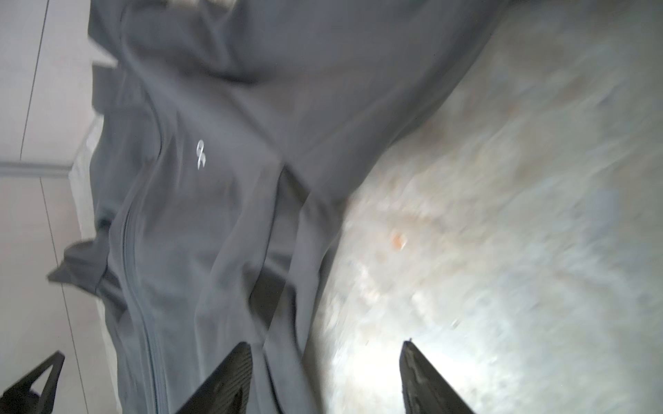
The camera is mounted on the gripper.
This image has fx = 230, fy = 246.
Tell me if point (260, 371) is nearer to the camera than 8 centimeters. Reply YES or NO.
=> NO
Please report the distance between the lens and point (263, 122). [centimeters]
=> roughly 16.7 centimeters
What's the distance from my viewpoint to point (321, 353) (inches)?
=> roughly 7.7 inches
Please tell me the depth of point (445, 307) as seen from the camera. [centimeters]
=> roughly 14.1 centimeters
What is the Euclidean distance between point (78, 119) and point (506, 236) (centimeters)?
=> roughly 65.0 centimeters
